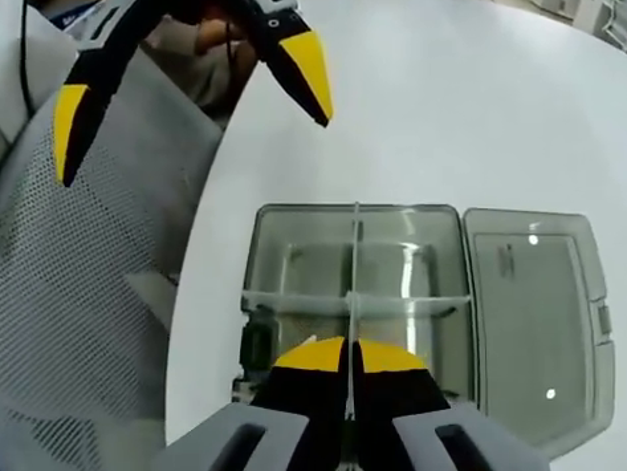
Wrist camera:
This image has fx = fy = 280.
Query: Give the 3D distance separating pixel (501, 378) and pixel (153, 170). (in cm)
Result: 29.5
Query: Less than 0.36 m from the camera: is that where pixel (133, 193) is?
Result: Yes.
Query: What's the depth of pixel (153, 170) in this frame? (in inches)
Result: 8.5
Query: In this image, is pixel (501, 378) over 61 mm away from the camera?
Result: Yes.
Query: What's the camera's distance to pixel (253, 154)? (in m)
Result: 0.246
